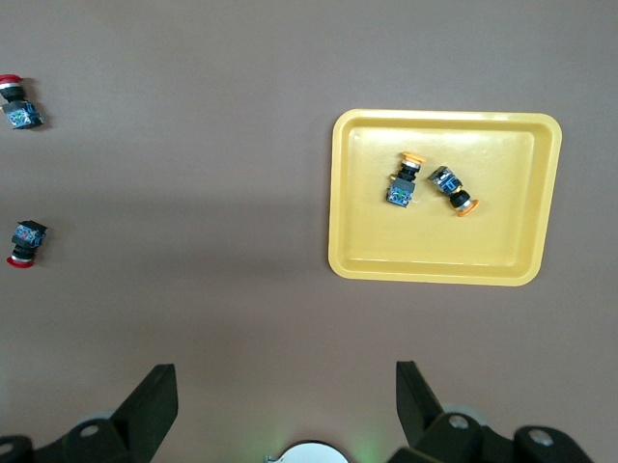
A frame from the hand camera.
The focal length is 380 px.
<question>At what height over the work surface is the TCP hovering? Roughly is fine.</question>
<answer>approx. 18 inches</answer>
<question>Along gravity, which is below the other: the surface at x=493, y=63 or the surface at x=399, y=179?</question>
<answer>the surface at x=493, y=63</answer>
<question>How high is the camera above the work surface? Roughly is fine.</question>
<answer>approx. 24 inches</answer>
